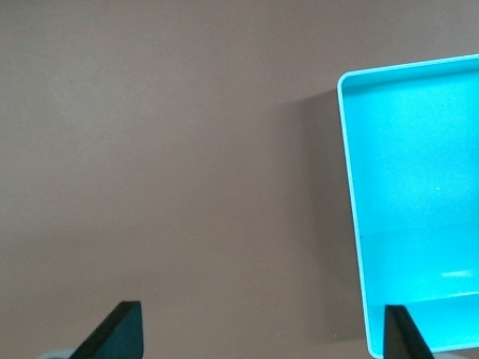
Robot, how far forward along the gripper's pointing direction is the turquoise bin at pixel (460,145) from your fingertips? (in cm) Answer: 37.2 centimetres
How far must the end effector travel sideways and vertically to aim directly at the turquoise bin at pixel (460,145)? (in cm) Answer: 22.9 centimetres to the right, then 4.0 centimetres up
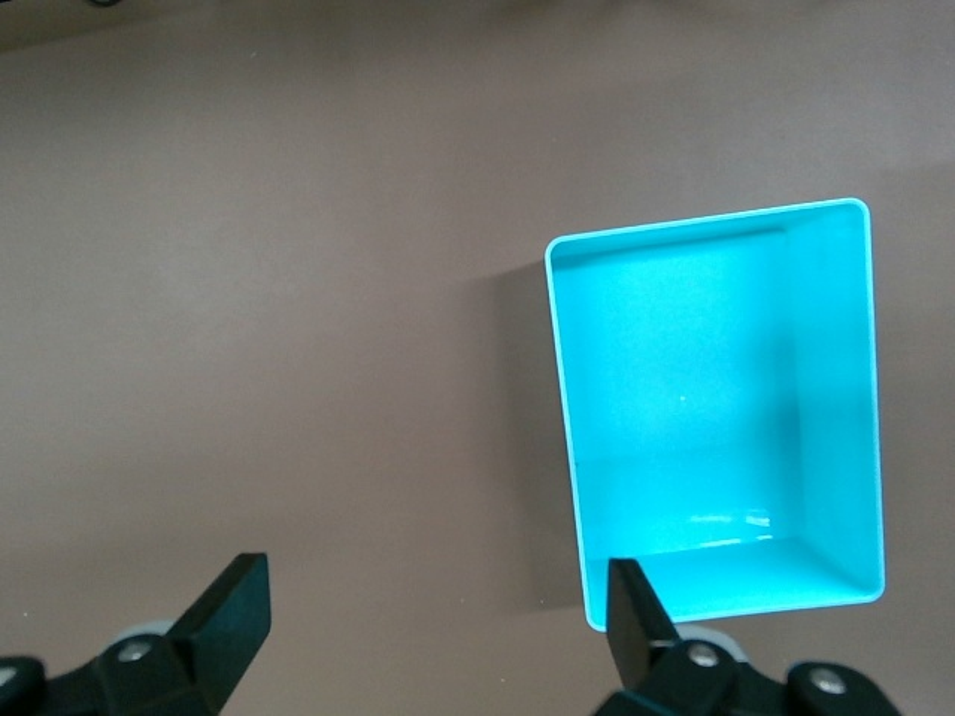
Robot, how far forward along the gripper's pointing direction is the turquoise bin at pixel (714,336) from your fingertips? (in cm) Answer: 38.2 centimetres
How far must the end effector travel sideways and vertically to aim directly at the turquoise bin at pixel (714,336)? (in cm) Answer: 23.3 centimetres to the right, then 3.8 centimetres up
